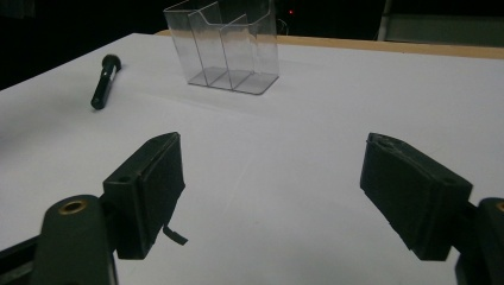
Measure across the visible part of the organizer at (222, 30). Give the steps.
True span ≈ 13.1 cm
Opposite edges: (176, 47), (276, 47)
Span in the image = 276 - 176 = 100 px
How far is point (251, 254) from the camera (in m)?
0.170
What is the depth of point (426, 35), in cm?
134.7
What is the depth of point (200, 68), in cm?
34.4
